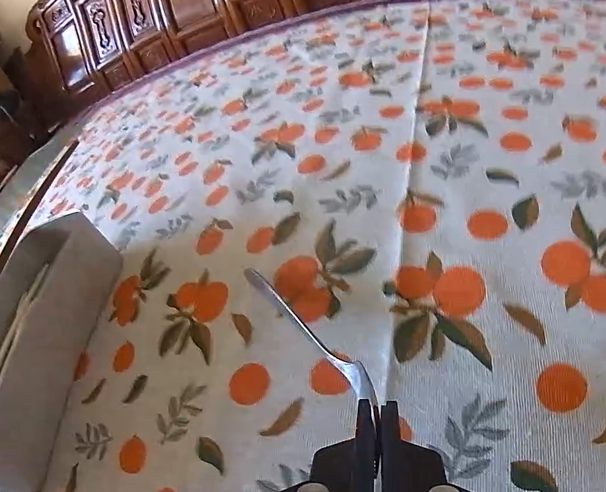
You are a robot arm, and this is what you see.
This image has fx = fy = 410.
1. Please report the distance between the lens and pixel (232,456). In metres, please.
0.161 metres
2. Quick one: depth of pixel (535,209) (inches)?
7.4 inches
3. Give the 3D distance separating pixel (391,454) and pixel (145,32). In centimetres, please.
167.1 centimetres
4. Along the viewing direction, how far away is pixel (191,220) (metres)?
0.298 metres
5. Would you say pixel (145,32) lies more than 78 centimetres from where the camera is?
yes
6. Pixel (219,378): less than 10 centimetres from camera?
no
